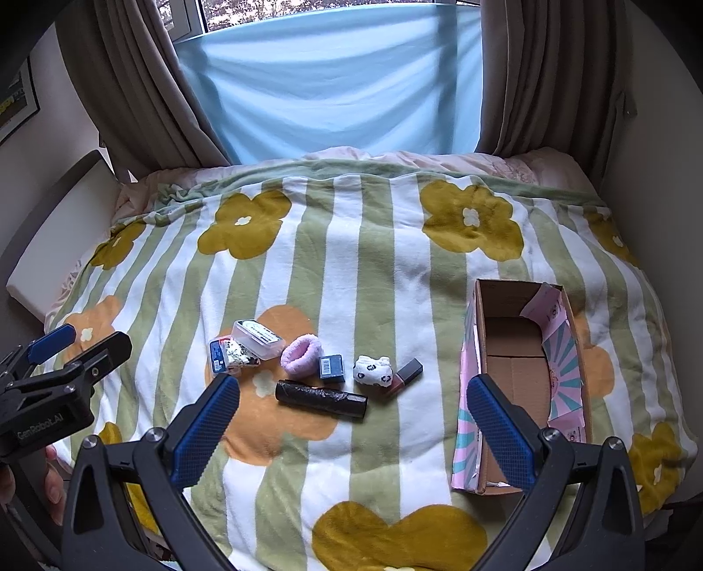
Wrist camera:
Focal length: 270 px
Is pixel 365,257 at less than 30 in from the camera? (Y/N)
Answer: Y
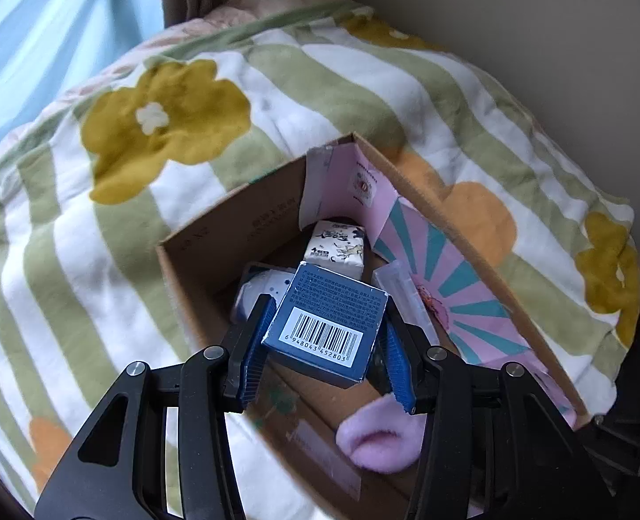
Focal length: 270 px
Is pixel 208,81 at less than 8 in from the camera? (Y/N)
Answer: N
